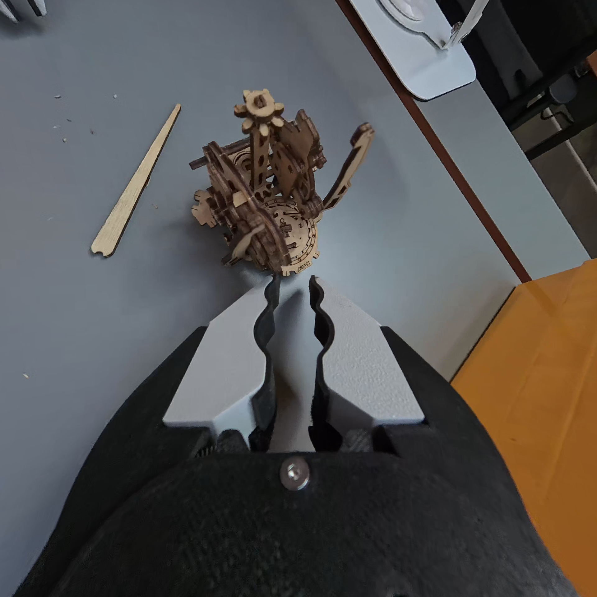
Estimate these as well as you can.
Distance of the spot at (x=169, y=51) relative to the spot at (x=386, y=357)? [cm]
~22.4 cm
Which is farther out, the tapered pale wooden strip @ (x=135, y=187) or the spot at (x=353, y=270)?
the spot at (x=353, y=270)
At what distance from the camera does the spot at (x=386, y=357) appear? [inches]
~3.2 in
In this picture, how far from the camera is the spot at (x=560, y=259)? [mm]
~311 mm
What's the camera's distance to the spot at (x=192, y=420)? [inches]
~2.5 in
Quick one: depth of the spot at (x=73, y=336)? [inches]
~4.4 in
